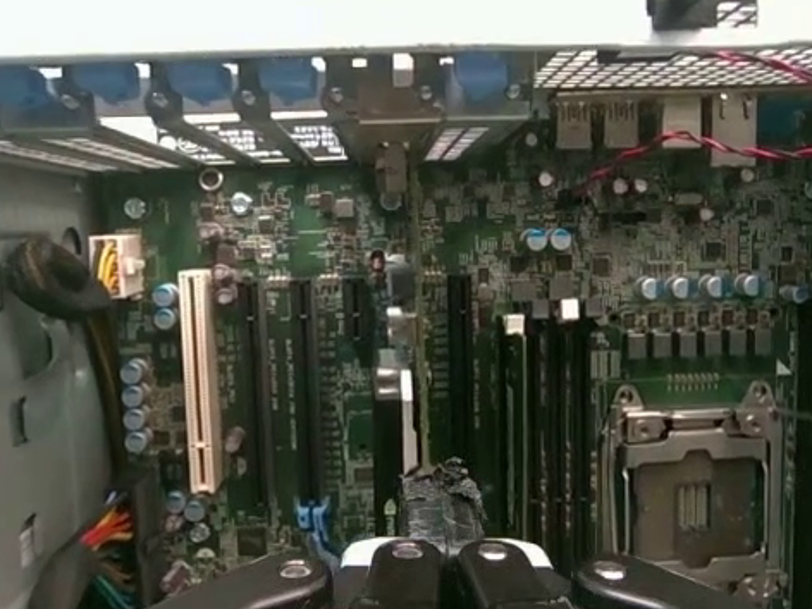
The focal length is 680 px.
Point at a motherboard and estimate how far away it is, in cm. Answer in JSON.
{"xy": [522, 317], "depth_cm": 25.2}
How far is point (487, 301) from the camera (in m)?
0.27
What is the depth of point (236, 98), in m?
0.15
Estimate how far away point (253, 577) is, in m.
0.10
